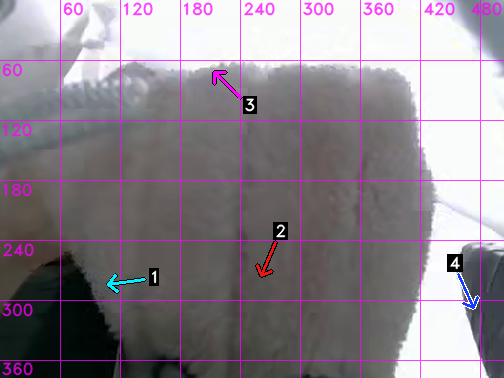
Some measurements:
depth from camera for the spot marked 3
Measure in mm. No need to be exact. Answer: Around 69 millimeters.
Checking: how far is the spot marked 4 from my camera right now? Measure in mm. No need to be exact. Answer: I'd say 85 millimeters.
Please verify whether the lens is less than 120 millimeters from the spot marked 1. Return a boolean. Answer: True
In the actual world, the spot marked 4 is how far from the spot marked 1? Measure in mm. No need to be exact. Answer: Looks like 60 millimeters.
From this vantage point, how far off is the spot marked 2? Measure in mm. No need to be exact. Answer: The depth is 67 millimeters.
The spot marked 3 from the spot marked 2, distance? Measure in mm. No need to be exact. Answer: Looks like 28 millimeters.
